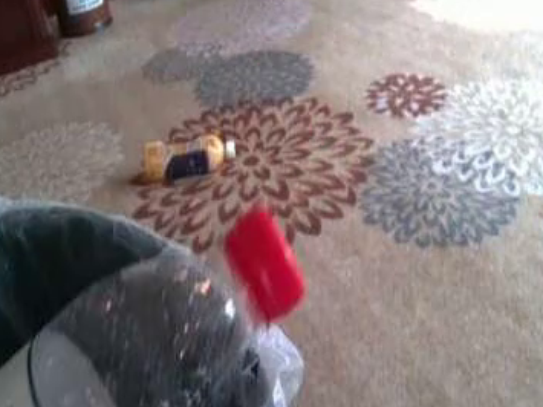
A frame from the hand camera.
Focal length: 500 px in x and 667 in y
At what distance from the camera does point (331, 208) appear (centimetres)? Round it. Say it as you would aloud.
one hundred three centimetres
Could you work out the distance between point (233, 22) and point (465, 175) (centimetres)? Round it. Say it as you would aloud.
one hundred twelve centimetres
If you measured straight from point (331, 208) to point (389, 199) with a ruler, what would you get (centimetres)? Round it. Say it as you would aloud.
twelve centimetres
how far between point (539, 218) and point (422, 51)
(Unit: centimetres) Round it. Say it as you would aloud.
sixty-nine centimetres
Where along the depth axis is point (389, 199), counting from the camera (centimetres)? Round it. Say it as you would aloud.
one hundred four centimetres
I want to know how far point (214, 152) is from the camera. (Unit: centimetres) Round it. Say it as you would aloud.
one hundred sixteen centimetres
How far from the camera would you say point (422, 51) is (centimetres)? Round it. Say it as you would aloud.
one hundred fifty-four centimetres
